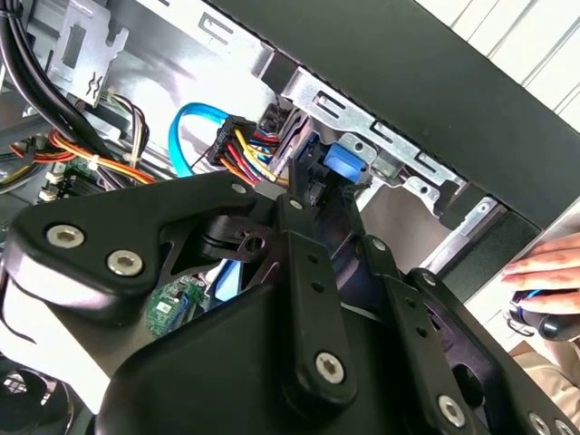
Please tell me the depth of the spot at (308, 155) as seen from the camera. In inches, please.
6.3
Distance between the spot at (461, 409) and the spot at (198, 71) please
In inches, please.
11.2
Under 8.2 inches from the camera, the spot at (284, 40)?
yep
What's the camera's distance to the spot at (148, 43), in inches?
10.9
Is the spot at (198, 71) more remote from the camera than the spot at (461, 409)?
yep
From where this photo was taken, how far away is the spot at (294, 255), in inches?
3.5
